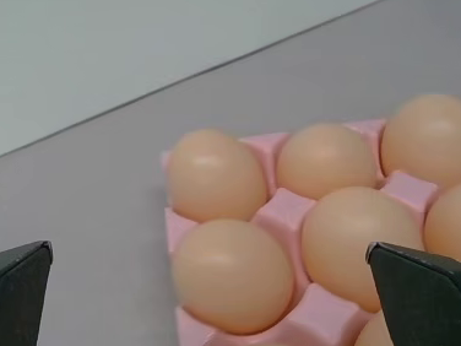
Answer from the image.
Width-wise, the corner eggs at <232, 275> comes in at 1.6 in.
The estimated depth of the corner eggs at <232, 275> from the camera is 6.0 in.
